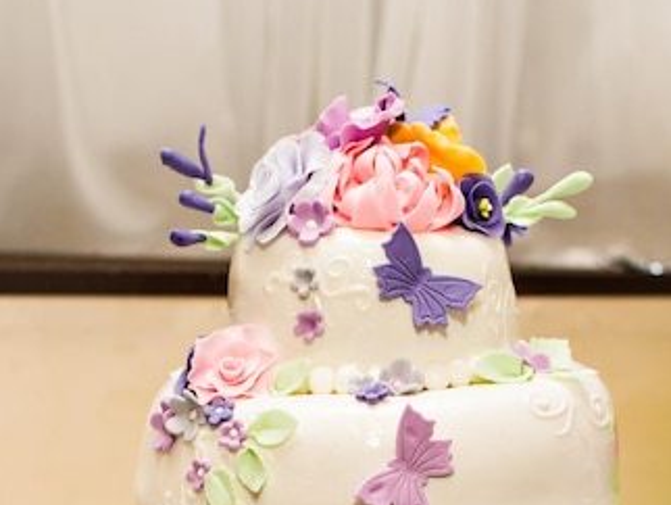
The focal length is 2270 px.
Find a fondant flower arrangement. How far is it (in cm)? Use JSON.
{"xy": [365, 182], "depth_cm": 107.7}
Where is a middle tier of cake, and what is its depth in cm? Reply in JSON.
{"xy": [386, 491], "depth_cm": 102.6}
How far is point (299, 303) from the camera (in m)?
1.073
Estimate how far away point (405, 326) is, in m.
1.061
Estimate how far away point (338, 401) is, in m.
1.053
